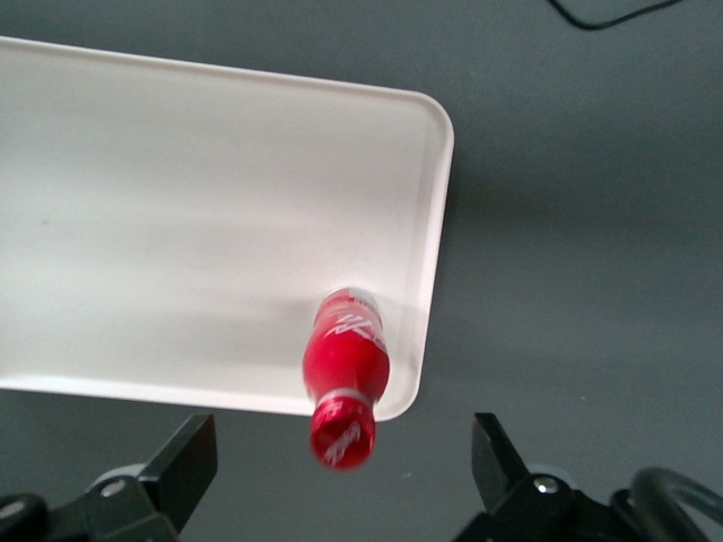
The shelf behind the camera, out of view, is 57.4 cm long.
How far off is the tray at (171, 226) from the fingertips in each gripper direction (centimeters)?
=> The fingertips will meet the tray at (171, 226) after a gripper-frame move of 13.7 centimetres left, 6.5 centimetres up and 17.8 centimetres forward.
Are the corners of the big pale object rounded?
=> Yes, the corners that can be seen are rounded.
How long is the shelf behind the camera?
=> The shelf behind the camera is 57.4 cm long.
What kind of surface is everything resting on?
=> Everything is on a plain, dark grey surface.
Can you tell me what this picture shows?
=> A red bottle-shaped object with white markings is at the corner of a white tray on a dark grey surface, with black gripper parts at the bottom edge.
